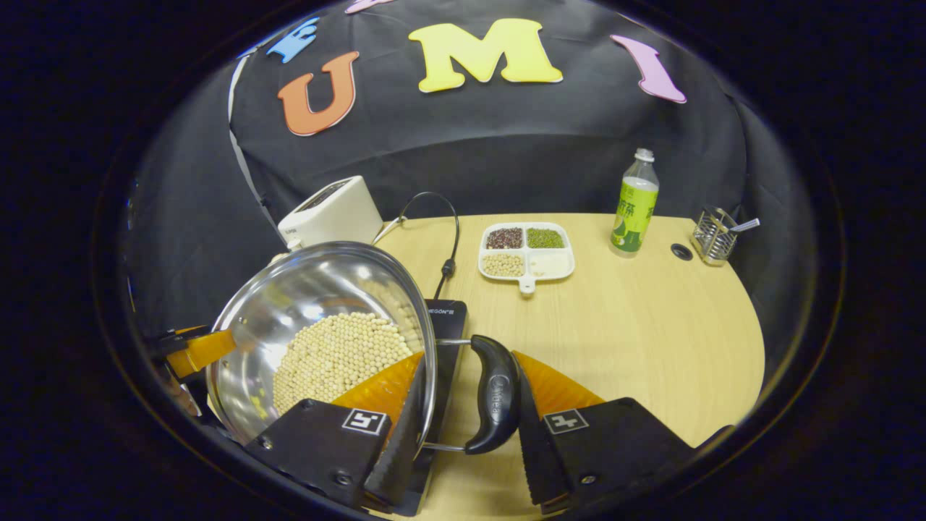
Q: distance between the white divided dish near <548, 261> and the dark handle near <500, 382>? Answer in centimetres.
Approximately 30.7 cm.
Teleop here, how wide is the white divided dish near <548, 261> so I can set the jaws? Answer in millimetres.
Approximately 167 mm.
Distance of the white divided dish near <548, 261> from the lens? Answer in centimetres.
Approximately 37.5 cm.
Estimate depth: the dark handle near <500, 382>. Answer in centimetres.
Approximately 10.3 cm.
